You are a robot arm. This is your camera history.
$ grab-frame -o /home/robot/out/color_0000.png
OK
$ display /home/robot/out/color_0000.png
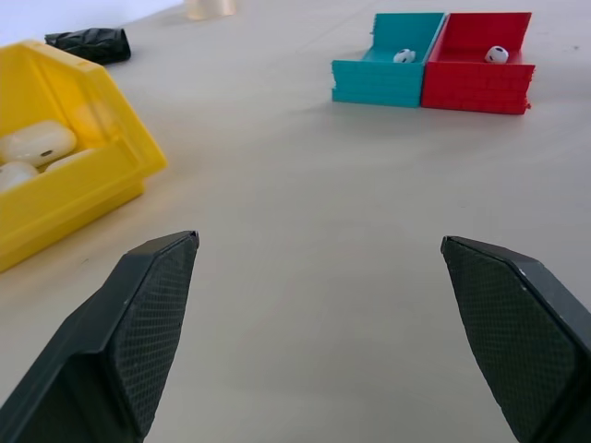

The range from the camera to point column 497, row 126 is 256 mm.
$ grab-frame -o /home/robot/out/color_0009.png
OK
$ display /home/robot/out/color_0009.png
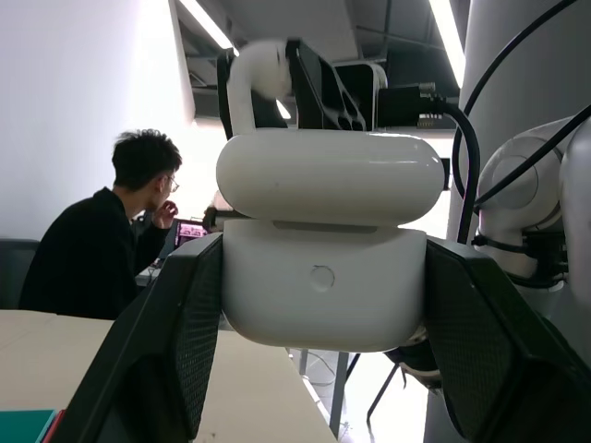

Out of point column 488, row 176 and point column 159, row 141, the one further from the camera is point column 159, row 141.
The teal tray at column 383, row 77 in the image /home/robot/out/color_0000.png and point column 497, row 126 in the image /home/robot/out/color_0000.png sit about 91 mm from each other.
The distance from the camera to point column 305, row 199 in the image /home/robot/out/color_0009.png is 79 mm.
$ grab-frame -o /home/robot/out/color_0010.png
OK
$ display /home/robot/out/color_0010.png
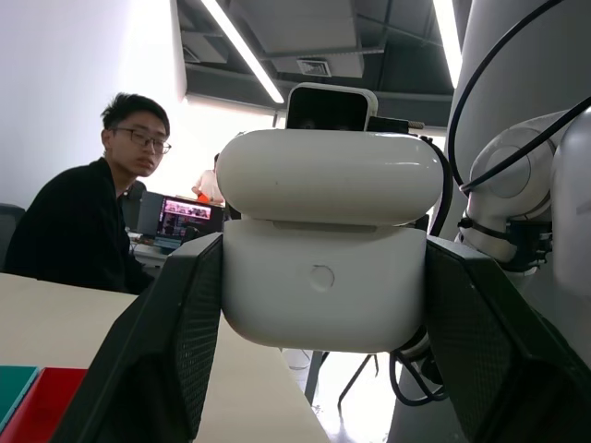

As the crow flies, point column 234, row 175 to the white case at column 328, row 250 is 28 mm.
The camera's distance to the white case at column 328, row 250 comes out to 87 mm.
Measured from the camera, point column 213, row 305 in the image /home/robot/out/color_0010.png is 86 mm away.
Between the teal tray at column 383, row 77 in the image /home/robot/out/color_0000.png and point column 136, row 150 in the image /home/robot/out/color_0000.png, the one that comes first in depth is point column 136, row 150 in the image /home/robot/out/color_0000.png.
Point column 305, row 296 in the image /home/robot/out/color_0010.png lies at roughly 87 mm from the camera.
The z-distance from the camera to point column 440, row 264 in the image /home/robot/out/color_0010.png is 85 mm.
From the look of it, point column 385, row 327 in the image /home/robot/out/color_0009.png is 83 mm from the camera.
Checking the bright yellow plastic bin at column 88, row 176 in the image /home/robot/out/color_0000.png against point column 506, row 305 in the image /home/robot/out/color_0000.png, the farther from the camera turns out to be the bright yellow plastic bin at column 88, row 176 in the image /home/robot/out/color_0000.png.
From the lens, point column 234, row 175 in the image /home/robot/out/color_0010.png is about 82 mm away.
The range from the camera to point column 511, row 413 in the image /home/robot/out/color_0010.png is 63 mm.
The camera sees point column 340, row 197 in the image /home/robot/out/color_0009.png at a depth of 77 mm.
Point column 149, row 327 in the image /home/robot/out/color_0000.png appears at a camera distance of 68 mm.
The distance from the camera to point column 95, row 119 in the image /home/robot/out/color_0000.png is 240 mm.
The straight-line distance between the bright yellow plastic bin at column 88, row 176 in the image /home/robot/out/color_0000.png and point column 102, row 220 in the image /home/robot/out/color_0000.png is 44 mm.
